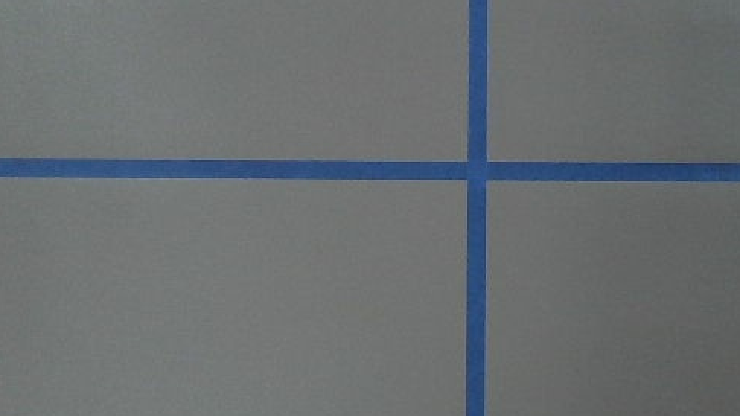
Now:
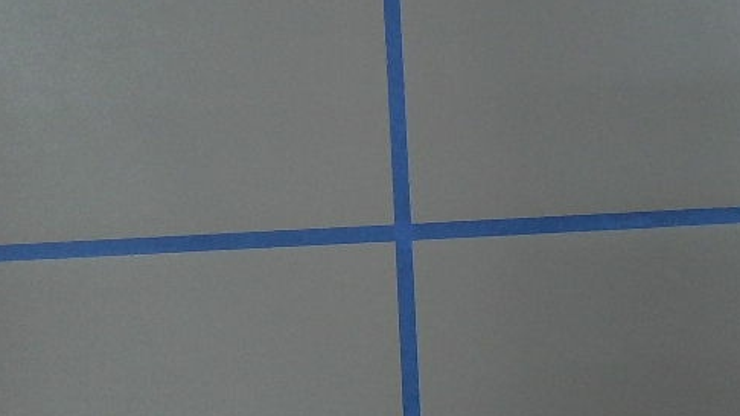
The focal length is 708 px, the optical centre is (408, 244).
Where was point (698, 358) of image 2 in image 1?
out of view
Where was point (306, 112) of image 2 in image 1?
[376, 29]
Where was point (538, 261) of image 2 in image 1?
[625, 211]
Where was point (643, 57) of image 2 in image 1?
out of view
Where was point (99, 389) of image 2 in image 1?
[133, 324]
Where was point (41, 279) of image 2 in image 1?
[73, 200]
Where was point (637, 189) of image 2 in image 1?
out of view
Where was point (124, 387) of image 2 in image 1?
[160, 324]
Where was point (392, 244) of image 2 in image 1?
[463, 183]
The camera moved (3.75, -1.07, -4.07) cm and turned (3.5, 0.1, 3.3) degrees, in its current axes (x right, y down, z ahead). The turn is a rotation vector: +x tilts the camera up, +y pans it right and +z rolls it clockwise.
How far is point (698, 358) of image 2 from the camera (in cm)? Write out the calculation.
Match in image 1: out of view, so can't triangulate
Depth by eye ≈ 40.8 cm
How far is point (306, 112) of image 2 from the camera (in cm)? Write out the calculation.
Match in image 1: (376, 29)
Lens distortion: small
Corrected for the turn = (376, 29) rotated by (-3.5, -0.1, -3.3) degrees = (364, 78)
Disparity in x = 364 - 306 = 58 px
Pixels from centre = 364 - 408 = -44 px
Depth = (focal length * move right - pixels from centre * move ahead) / disparity = (708 * 3.75 - (-44) * (-4.07)) / 58 = (2655 - 179.08) / 58 = 2475.92 / 58 = 42.7 cm
